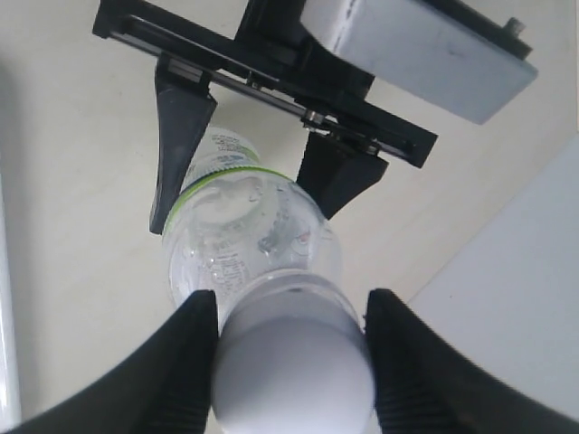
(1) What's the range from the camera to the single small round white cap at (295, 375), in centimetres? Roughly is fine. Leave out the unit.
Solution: 8
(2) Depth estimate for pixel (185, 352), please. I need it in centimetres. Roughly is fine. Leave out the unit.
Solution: 8
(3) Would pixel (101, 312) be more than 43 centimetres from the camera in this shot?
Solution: No
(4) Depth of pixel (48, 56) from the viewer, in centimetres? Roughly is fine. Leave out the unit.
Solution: 26
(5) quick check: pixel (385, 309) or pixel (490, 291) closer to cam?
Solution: pixel (385, 309)
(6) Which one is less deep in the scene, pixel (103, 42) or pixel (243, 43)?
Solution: pixel (243, 43)
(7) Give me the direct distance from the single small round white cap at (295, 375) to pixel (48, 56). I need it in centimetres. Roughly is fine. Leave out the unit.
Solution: 25
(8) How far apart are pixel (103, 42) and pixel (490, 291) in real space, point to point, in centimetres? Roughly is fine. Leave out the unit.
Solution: 44
